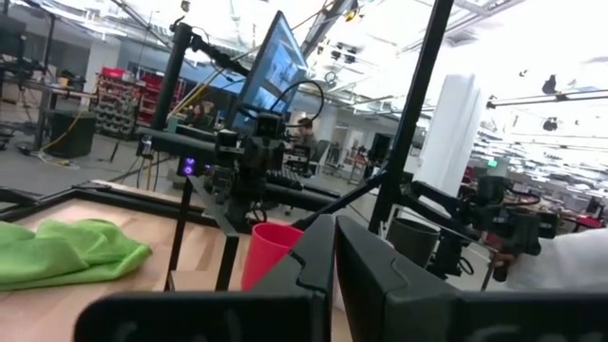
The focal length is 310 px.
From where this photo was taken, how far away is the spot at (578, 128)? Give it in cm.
419.5 cm
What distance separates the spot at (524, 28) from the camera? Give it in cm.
369.4 cm
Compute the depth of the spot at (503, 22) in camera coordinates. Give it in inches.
145.5 in
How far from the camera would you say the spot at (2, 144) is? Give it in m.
3.331 m
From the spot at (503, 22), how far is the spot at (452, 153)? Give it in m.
1.696 m
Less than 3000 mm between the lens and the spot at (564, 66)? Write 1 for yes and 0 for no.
0
